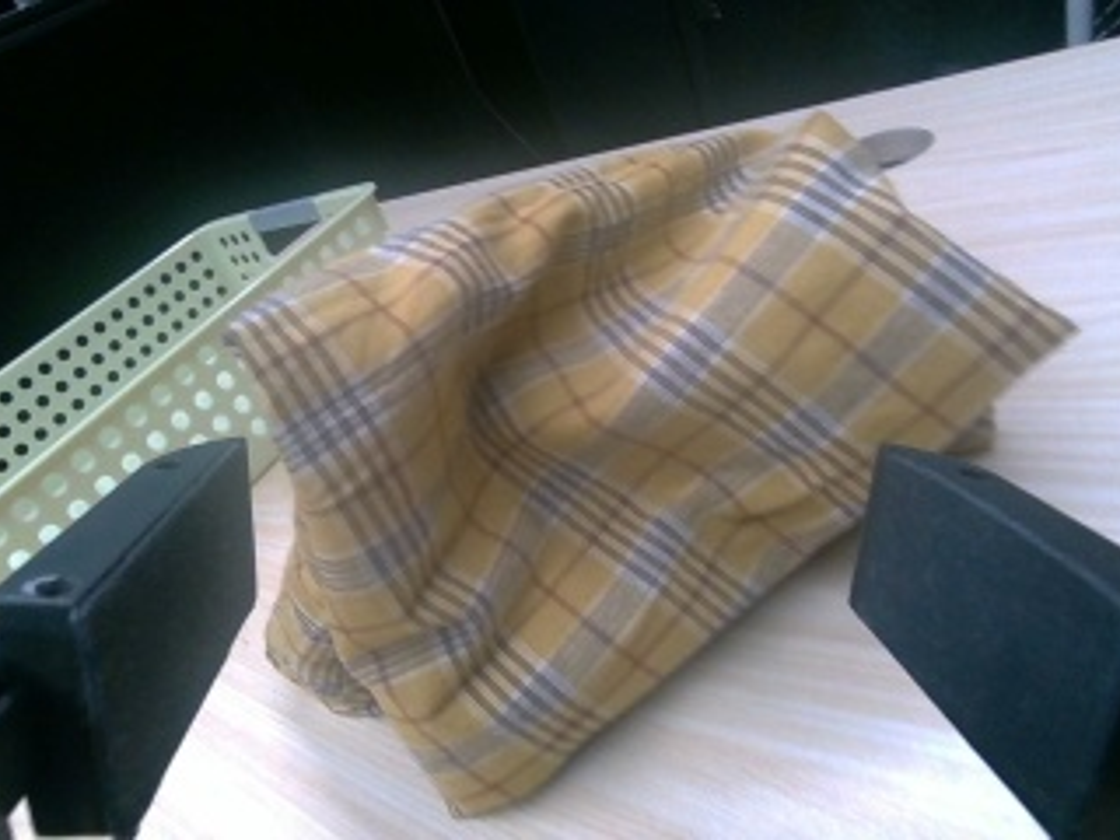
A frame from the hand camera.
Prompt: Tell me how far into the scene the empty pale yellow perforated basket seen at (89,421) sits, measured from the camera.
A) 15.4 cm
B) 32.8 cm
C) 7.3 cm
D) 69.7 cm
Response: B

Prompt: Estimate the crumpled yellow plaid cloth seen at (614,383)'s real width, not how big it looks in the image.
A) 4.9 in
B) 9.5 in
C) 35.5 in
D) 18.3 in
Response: A

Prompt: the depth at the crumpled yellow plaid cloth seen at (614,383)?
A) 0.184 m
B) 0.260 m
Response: A

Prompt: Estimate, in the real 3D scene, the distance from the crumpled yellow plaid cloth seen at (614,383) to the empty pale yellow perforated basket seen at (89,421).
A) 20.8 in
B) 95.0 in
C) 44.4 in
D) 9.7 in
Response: D

